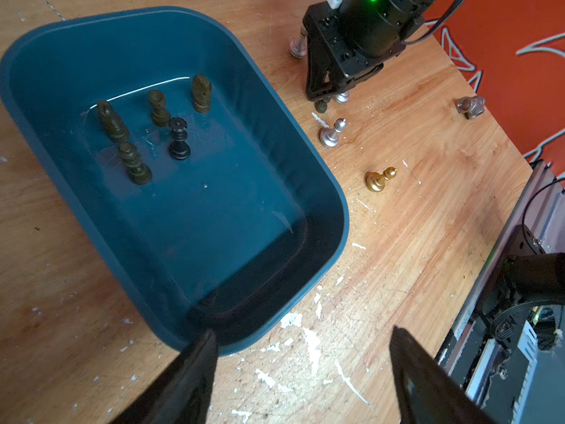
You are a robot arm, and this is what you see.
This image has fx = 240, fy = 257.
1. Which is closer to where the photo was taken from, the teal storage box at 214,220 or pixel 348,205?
The teal storage box at 214,220
